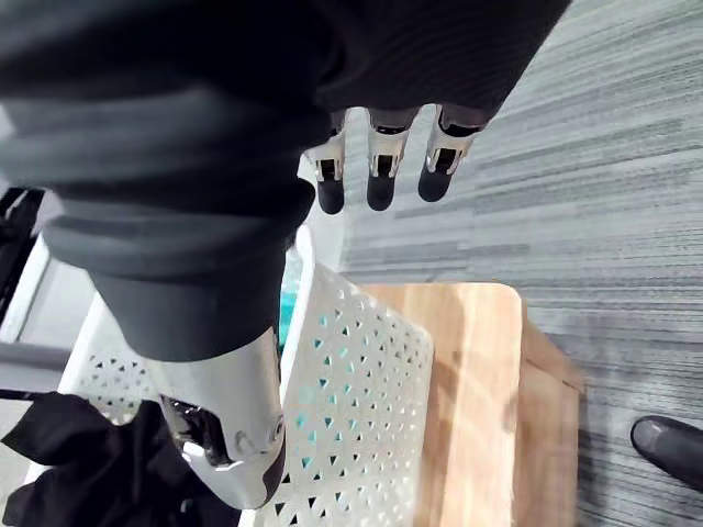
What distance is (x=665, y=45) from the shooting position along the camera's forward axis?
0.641 meters

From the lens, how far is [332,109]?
74mm

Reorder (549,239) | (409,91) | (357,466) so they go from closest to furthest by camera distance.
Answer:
(409,91) → (357,466) → (549,239)

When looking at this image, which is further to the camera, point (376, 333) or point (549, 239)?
point (549, 239)

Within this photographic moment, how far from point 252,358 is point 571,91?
94.4 cm

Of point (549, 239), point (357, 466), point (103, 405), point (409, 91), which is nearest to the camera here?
point (409, 91)

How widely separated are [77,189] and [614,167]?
2.715 ft

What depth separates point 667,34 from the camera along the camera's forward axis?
0.645 metres

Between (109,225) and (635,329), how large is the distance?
0.712 meters

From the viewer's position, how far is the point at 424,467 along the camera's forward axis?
0.306 meters

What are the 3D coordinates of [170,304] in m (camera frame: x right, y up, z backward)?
(-0.032, -0.005, -0.061)

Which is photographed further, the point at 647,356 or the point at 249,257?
the point at 647,356

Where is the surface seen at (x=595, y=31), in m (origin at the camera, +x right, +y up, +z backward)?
(0.576, 0.560, -0.739)

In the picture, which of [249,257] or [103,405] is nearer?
[249,257]

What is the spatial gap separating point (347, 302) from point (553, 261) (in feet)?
1.906

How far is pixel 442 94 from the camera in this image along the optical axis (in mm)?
85

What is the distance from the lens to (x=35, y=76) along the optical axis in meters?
0.041

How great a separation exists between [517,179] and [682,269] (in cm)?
33.5

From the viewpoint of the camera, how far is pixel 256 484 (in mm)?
93

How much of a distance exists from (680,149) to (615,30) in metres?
0.350

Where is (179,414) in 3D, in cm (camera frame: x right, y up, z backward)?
(-3.8, -3.2, -7.7)

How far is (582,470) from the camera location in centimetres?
51.8

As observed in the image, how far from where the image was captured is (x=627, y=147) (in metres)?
0.624
